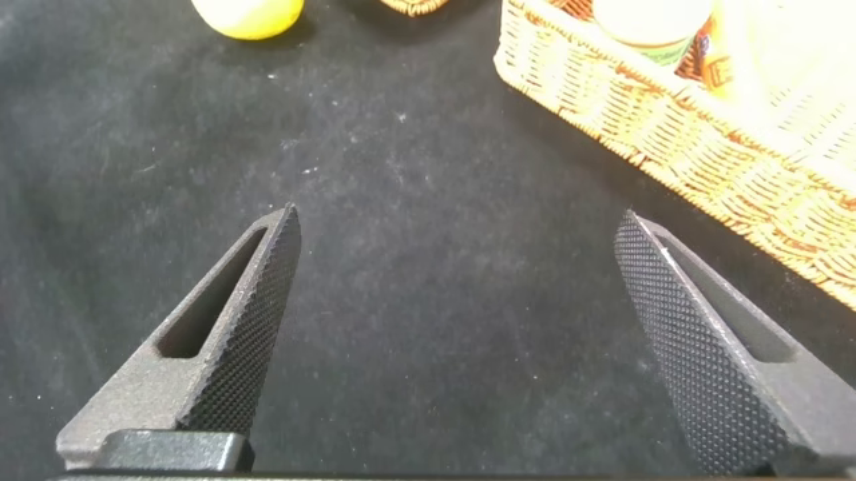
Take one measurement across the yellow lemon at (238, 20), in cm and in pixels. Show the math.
Physical size ≈ 6.8 cm
Endpoints: (203, 20), (296, 20)
Size in pixels = 296 - 203 = 93 px
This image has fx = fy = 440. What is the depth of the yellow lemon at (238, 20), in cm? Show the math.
Distance from the camera = focal length · physical size / size in pixels = 440 · 6.8 / 93 = 32.2 cm
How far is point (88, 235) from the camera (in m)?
0.29
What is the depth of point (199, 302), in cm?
9.1
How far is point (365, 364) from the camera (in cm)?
23.8
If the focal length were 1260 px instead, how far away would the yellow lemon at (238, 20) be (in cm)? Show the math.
Distance from the camera = focal length · physical size / size in pixels = 1260 · 6.8 / 93 = 92.1 cm
